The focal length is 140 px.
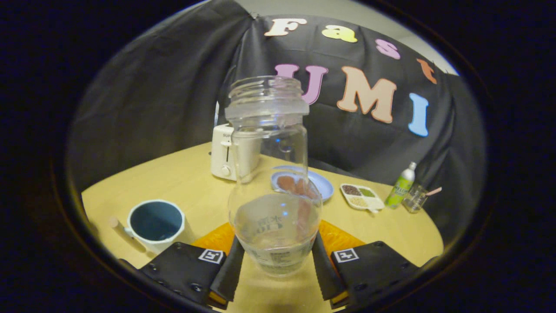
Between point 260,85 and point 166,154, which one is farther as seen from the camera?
point 166,154

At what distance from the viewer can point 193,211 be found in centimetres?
24.6

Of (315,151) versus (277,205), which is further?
(315,151)

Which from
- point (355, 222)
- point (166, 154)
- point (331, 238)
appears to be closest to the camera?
point (331, 238)

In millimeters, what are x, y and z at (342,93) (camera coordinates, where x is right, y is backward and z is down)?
(328, -642, -427)

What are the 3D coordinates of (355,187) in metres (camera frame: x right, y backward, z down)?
(0.270, -0.469, 0.106)

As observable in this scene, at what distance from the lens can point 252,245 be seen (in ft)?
0.249

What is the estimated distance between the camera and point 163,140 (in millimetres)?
502

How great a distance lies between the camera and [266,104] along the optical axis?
64 mm

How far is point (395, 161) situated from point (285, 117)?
2.825 feet

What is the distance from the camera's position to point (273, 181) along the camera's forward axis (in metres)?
0.076

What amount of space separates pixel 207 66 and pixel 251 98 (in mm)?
921

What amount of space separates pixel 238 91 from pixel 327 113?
2.419 feet

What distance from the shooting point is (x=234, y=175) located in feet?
1.301

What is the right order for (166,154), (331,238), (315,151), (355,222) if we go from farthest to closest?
1. (315,151)
2. (166,154)
3. (355,222)
4. (331,238)

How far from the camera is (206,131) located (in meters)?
0.820

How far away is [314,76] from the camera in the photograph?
0.665m

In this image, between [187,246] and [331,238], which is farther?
[331,238]

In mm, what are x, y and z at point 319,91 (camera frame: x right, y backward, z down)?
(209, -682, -449)

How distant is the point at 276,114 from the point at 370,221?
41.3 cm

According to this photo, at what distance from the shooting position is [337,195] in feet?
1.398

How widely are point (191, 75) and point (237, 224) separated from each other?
0.859 m

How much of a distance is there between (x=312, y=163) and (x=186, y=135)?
0.748 meters
